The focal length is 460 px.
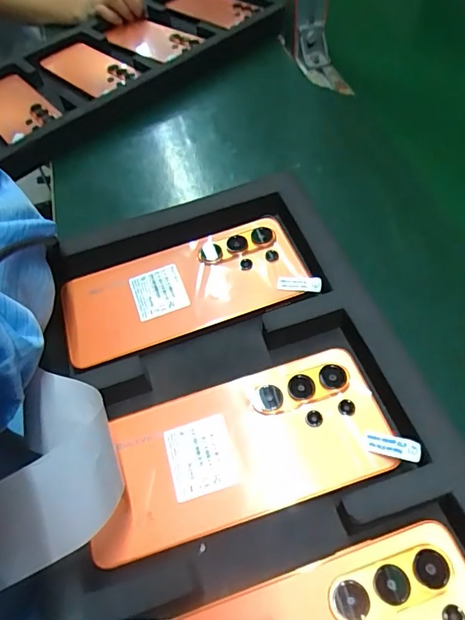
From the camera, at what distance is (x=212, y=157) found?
0.53 m

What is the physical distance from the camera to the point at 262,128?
1.778 feet

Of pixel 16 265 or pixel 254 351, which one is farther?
pixel 254 351

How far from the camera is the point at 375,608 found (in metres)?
0.21

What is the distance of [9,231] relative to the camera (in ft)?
0.80

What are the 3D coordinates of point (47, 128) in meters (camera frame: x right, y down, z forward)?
(-0.227, -0.222, 0.558)

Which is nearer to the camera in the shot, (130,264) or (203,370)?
(203,370)

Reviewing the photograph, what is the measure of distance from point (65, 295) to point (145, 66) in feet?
1.34

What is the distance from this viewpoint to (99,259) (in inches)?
13.27

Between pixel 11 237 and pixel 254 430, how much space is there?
17.0 centimetres

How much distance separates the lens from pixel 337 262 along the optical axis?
0.31 meters

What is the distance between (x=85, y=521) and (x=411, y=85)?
119.3 centimetres

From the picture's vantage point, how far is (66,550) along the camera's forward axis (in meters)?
0.20

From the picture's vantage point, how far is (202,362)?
0.30 meters

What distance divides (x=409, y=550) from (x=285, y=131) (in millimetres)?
450

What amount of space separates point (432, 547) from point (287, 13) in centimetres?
66.2

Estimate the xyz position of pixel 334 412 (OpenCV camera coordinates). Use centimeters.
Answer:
(5.8, 5.9, 26.2)

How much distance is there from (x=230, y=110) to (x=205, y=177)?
0.11 m

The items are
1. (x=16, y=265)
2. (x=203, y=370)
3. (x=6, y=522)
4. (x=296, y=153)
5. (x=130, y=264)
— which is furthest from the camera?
(x=296, y=153)

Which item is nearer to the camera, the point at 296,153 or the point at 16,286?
the point at 16,286

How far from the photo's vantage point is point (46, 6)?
73.3 centimetres

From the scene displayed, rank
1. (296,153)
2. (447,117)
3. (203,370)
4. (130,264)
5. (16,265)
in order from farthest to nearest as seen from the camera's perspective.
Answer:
1. (447,117)
2. (296,153)
3. (130,264)
4. (203,370)
5. (16,265)

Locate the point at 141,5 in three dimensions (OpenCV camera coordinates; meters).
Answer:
(-0.132, -0.441, 0.661)
